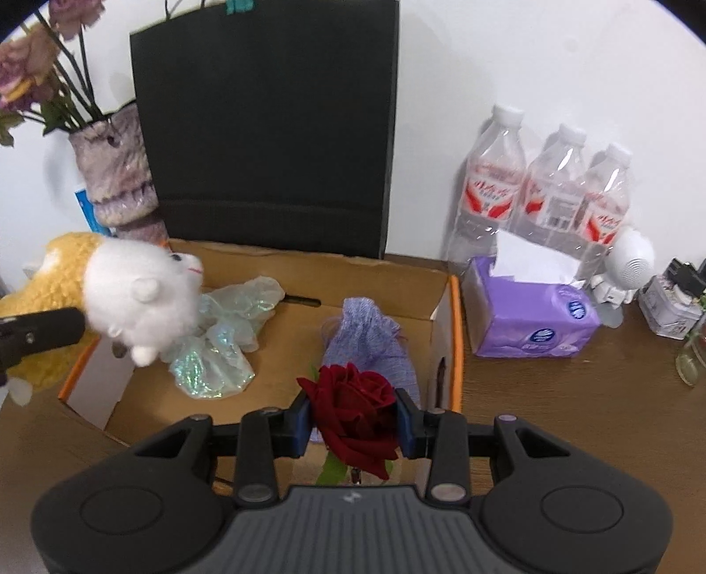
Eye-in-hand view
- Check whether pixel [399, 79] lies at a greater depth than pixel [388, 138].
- Yes.
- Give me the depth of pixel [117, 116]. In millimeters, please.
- It's roughly 246 mm from the lens.
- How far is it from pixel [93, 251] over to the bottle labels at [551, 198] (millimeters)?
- Roughly 402 mm.
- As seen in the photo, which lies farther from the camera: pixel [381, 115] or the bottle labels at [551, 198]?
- I'd go with the bottle labels at [551, 198].
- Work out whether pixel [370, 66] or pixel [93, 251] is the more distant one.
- Pixel [370, 66] is the farther one.
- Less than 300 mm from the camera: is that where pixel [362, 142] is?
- Yes.
